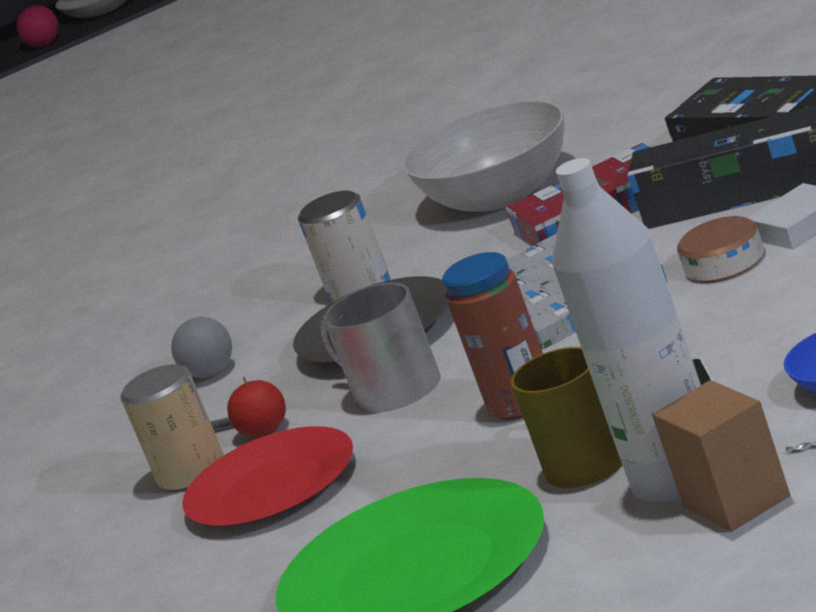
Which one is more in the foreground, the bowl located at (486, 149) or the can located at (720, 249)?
the can
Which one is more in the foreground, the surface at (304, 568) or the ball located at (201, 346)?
the surface at (304, 568)
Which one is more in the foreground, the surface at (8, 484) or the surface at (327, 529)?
the surface at (327, 529)
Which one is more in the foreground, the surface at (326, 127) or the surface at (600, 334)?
the surface at (600, 334)
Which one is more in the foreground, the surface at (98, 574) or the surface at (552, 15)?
the surface at (98, 574)
